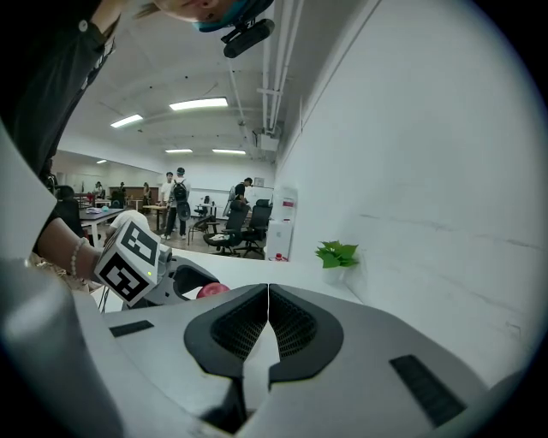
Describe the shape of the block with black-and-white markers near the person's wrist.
It is shaped like a cube with flat, square faces.
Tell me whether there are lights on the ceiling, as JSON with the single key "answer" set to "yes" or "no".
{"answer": "yes"}
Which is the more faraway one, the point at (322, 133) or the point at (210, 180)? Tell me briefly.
Farther: the point at (210, 180)
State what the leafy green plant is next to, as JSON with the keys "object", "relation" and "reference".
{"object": "green plant", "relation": "next to", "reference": "white wall"}
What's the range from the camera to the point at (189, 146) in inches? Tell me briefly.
Its depth is about 162 in.
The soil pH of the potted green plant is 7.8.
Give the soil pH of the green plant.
pH 7.8
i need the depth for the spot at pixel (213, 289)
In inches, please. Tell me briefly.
Depth: 8 in.
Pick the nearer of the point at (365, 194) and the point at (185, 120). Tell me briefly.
That would be the point at (365, 194).
